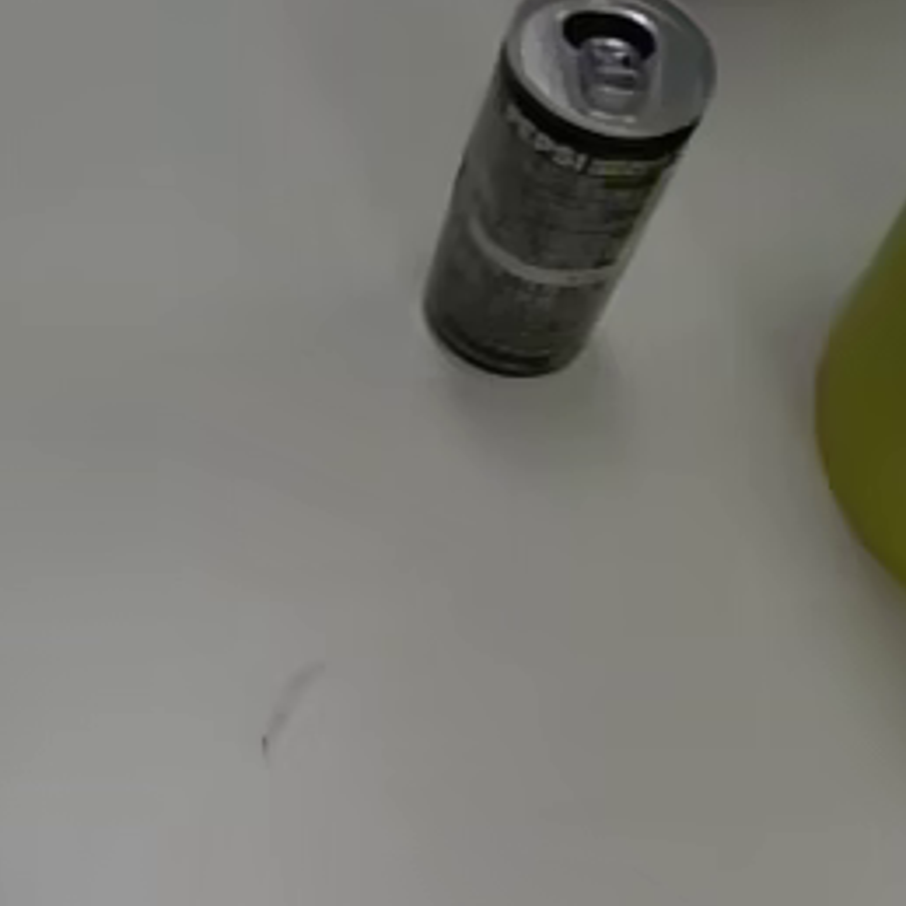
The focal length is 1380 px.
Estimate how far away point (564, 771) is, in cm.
35.9
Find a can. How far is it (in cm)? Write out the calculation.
Position in the image: (578, 124)
Endpoints: (475, 132), (650, 220)
Size in the image = sqrt((650 - 475)^2 + (220 - 132)^2) = 196 px
True size ≈ 5.0 cm
Depth = focal length * true size / size in the image = 1380 * 5.0 / 196 = 35.2 cm
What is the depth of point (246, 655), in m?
0.35
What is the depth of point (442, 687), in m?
0.36
